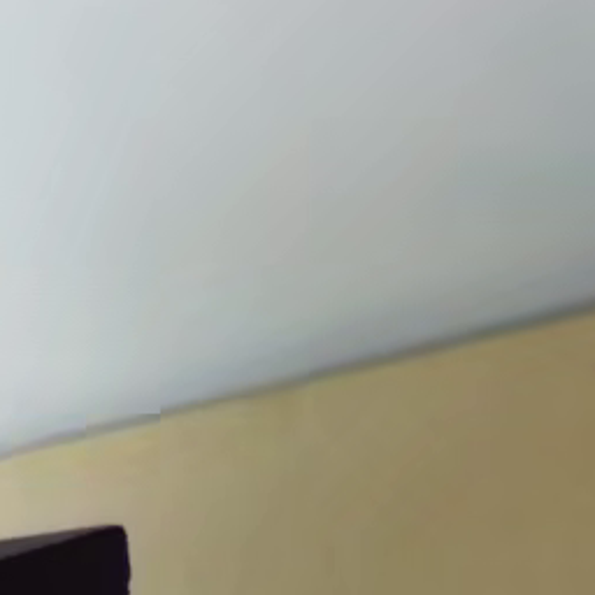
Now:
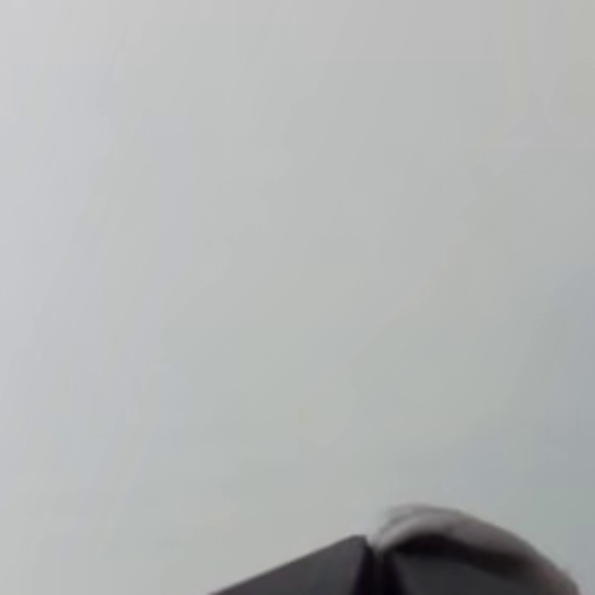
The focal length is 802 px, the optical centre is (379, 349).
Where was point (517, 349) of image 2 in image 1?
out of view
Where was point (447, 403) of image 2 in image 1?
[218, 12]
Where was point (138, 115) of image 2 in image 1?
out of view
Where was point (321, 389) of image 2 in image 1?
[136, 24]
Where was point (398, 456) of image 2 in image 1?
[197, 59]
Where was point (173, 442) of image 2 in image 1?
[49, 93]
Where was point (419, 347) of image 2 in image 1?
out of view
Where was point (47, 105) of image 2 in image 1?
out of view
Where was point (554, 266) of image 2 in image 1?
out of view
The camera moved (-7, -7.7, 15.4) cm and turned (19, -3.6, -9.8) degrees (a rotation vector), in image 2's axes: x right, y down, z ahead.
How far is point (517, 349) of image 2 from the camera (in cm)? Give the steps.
Same point in image 1: out of view, so can't triangulate
Estimated depth ≈ 30.1 cm
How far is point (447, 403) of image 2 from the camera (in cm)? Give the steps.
Same point in image 1: (218, 12)
Lens distortion: too large to triangulate
Estimated depth ≈ 31.7 cm
